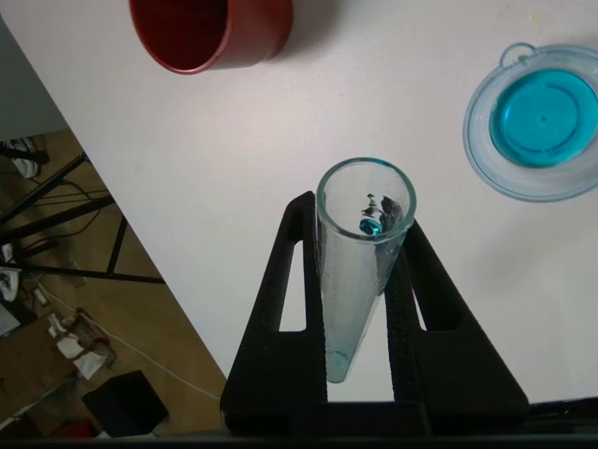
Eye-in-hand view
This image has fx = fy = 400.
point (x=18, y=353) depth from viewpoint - 210.6 cm
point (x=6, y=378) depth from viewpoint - 203.0 cm
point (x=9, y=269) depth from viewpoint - 124.2 cm
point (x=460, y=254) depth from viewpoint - 31.6 cm
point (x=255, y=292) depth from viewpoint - 43.6 cm
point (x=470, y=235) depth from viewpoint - 30.7 cm
